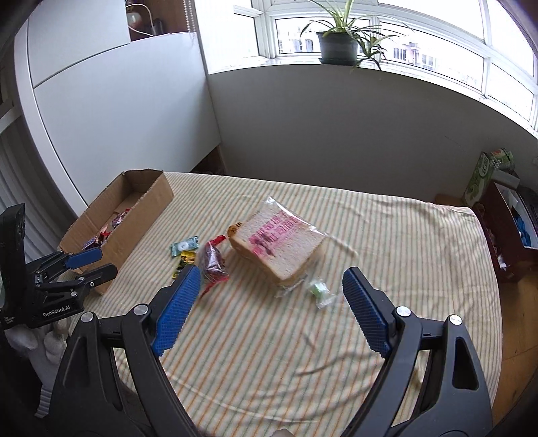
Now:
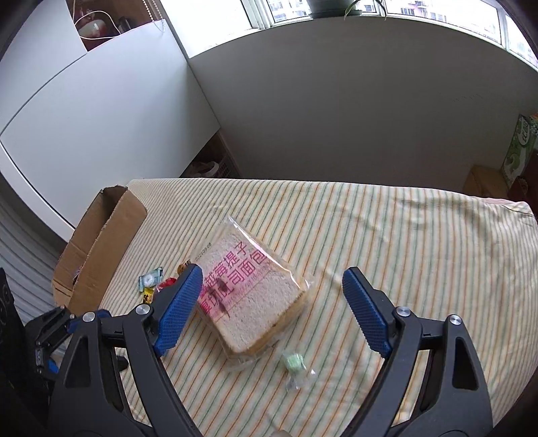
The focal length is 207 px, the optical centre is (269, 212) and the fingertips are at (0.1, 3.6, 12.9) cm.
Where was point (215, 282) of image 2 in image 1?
[262, 236]
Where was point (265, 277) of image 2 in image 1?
[298, 232]
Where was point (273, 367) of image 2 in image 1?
[303, 296]
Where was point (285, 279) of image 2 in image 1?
[311, 233]
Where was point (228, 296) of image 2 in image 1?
[273, 244]
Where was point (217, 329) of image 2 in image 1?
[266, 265]
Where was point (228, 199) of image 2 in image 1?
[254, 192]
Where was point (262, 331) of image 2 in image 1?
[300, 263]
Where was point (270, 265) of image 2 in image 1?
[300, 226]
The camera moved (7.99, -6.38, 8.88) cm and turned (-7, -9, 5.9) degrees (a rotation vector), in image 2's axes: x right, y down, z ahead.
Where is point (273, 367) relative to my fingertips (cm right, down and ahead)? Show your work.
In image 1: (303, 296)
Lens distortion: too large to triangulate
Depth by eye ~ 13.7 cm
Right of the camera ~ 0.3 cm
Down from the camera ~ 12.9 cm
From the fingertips = (right, down, depth) - fingertips = (0.3, 12.9, 13.7) - (0.1, 3.6, 12.9) = (0.2, 9.3, 0.8) cm
Between the fingers? no
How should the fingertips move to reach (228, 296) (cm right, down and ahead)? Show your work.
In image 1: (273, 244)
Lens distortion: small
Without the rotation = (273, 244) rotated by (7, 9, -5.9) degrees = (308, 217)
Parallax in x = 308 - 228 = 80 px
Pixels from centre = 308 - 269 = 39 px
Depth = (focal length * move right - pixels from centre * move ahead) / parallax = (207 * 7.99 - 39 * 8.88) / 80 = (1653.93 - 346.32) / 80 = 1307.61 / 80 = 16.3 cm
Right of the camera ~ -3.5 cm
Down from the camera ~ 7.1 cm
From the fingertips = (right, down, depth) - fingertips = (-3.5, 7.1, 16.3) - (0.1, 3.6, 12.9) = (-3.6, 3.5, 3.4) cm
Between the fingers? no
